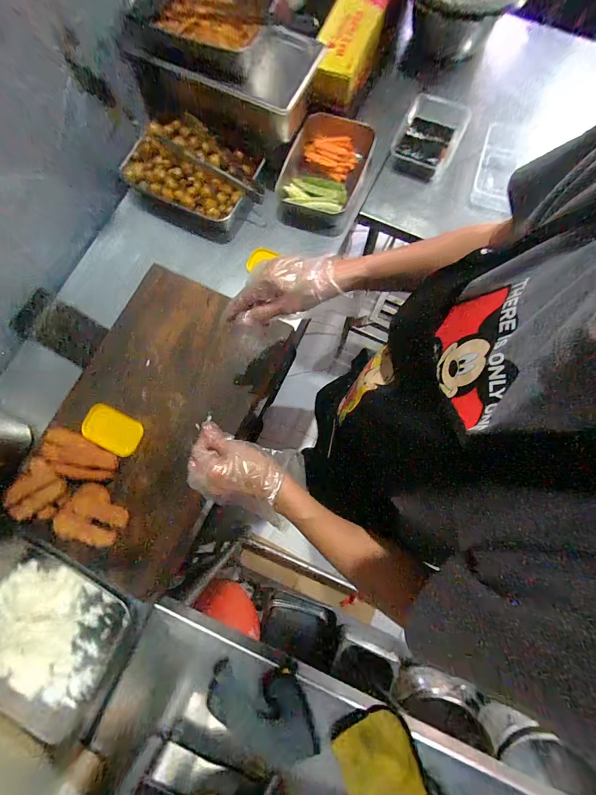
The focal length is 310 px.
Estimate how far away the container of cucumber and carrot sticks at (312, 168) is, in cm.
62.2
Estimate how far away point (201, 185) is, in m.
0.58
